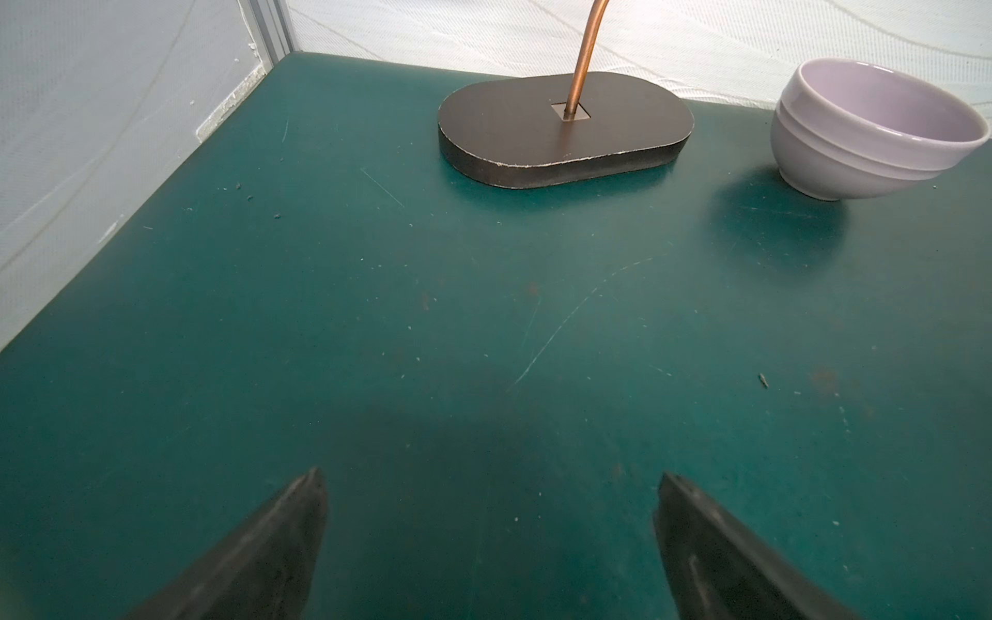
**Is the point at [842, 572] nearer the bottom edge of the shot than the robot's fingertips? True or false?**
True

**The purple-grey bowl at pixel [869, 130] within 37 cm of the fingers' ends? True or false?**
True

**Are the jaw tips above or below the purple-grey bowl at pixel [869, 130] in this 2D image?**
Below

